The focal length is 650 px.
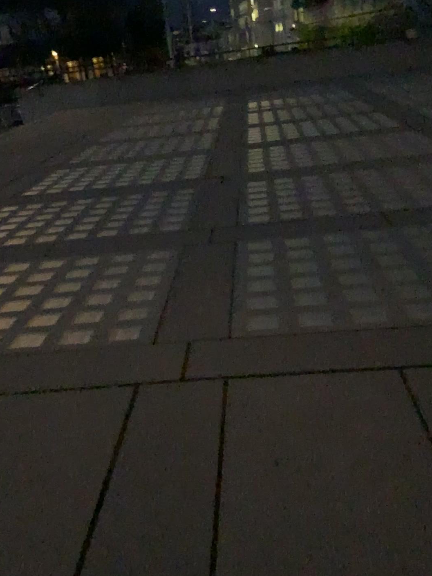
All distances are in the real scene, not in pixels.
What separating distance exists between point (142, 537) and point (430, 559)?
2.73 ft

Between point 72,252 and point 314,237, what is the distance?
1799 mm

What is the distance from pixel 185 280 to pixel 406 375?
5.63 feet

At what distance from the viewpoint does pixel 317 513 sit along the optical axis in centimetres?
204

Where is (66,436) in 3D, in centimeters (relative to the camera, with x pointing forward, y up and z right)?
(259, -59, -60)

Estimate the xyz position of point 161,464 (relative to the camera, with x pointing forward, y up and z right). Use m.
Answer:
(2.35, -0.63, -0.20)

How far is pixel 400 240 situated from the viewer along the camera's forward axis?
4375mm

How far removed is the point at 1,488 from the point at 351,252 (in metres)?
2.71

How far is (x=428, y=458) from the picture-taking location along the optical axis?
223 cm

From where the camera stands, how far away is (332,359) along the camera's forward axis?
2.94 metres

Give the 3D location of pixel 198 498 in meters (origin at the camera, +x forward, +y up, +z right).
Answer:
(2.16, -0.69, -0.06)

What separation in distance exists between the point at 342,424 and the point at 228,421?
17.1 inches

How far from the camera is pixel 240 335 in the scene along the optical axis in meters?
3.28

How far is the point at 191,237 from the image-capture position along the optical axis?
488 centimetres

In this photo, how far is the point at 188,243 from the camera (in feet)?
15.6

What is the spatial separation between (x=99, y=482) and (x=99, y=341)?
121 cm

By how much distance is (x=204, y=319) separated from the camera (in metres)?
3.52

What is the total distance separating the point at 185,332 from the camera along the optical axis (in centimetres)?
340
